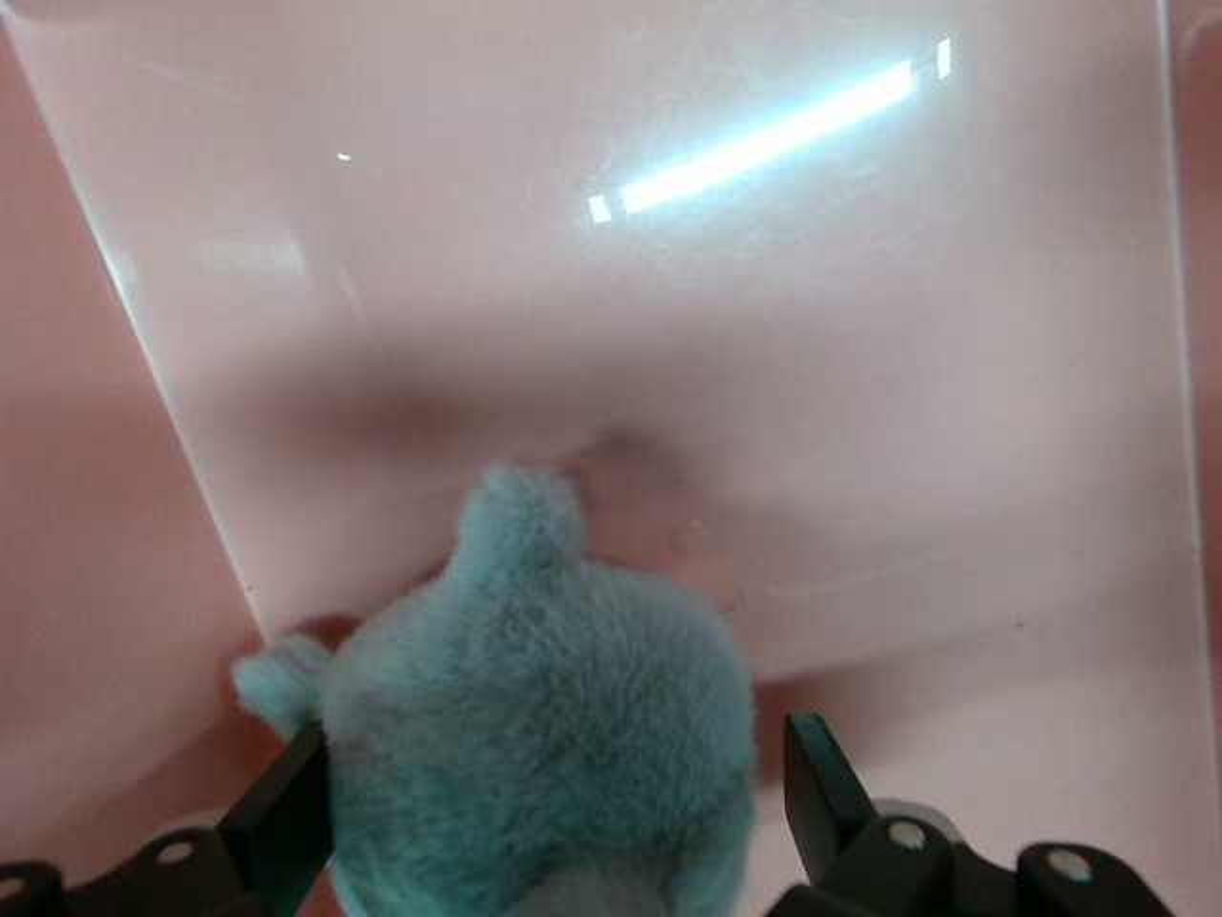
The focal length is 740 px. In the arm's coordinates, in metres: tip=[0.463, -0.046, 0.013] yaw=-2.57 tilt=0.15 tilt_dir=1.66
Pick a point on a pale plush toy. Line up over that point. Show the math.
Pale plush toy: pixel (537, 721)
Where the gripper would land: (566, 730)
Offset right in the image: about 0.000 m
Offset up in the image: about 0.024 m
Image right, in the arm's axes = (cos(yaw), sin(yaw)) = (cos(-2.57), sin(-2.57)) = (-0.841, -0.541)
Image up, in the arm's axes = (-sin(yaw), cos(yaw)) = (0.541, -0.841)
Move = offset right * image right + offset up * image up = 0.000 * (-0.841, -0.541) + 0.024 * (0.541, -0.841) = (0.013, -0.020) m
Target = tip + move = (0.463, -0.046) + (0.013, -0.020) = (0.476, -0.066) m
Distance to move = sqrt(0.013^2 + (-0.020)^2) = 0.024 m
Lined up before moving (within 0.02 m)? 0.024 >= 0.02, so no
